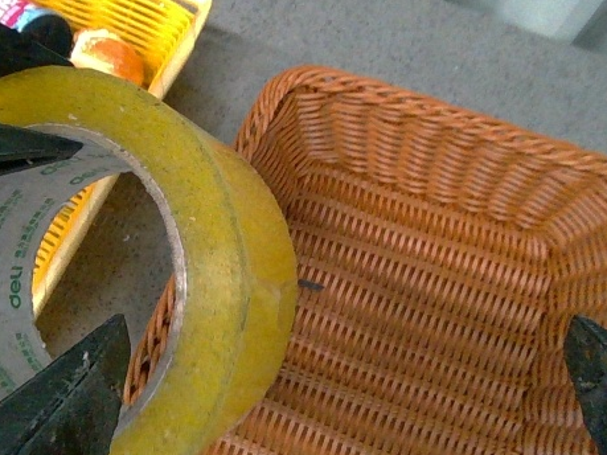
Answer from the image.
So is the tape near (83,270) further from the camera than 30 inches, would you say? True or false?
False.

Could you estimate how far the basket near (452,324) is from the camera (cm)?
Roughly 31.9 centimeters.

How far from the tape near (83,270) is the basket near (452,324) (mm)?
Roughly 230 millimeters.

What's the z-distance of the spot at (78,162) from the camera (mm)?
Roughly 154 millimeters.

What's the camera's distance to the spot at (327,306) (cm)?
Roughly 31.8 centimeters.

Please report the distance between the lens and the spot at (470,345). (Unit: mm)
Roughly 314 millimeters.

